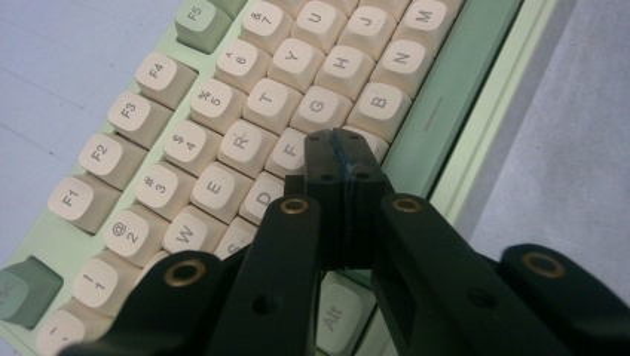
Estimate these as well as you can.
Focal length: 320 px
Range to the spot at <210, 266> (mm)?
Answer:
Roughly 64 mm from the viewpoint.
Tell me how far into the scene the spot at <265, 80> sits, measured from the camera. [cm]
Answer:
It's 16.1 cm away.
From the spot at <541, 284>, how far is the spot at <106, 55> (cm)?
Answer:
Around 25.9 cm, point to point.
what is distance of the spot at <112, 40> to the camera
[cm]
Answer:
It's about 22.5 cm away.
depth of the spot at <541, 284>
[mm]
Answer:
Its depth is about 59 mm.
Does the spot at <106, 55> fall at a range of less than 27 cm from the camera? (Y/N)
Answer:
Y.
